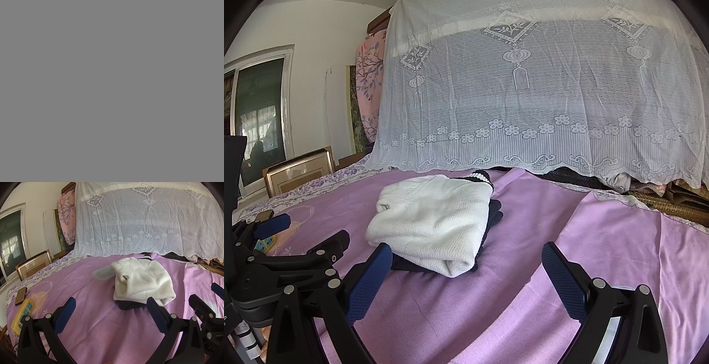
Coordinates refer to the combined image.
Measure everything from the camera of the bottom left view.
The photo places the purple bedsheet at (x=98, y=321) at a depth of 20.8cm.
In camera coordinates, the white knit sweater at (x=141, y=279) has a depth of 21.8cm.
The front-to-back separation from the dark garment at (x=128, y=305) back to point (x=85, y=216) is 42.9cm.
The z-distance from the camera to point (x=75, y=294) is 30.9cm.
The dark garment at (x=128, y=305) and the purple bedsheet at (x=98, y=321) are 9.9cm apart.
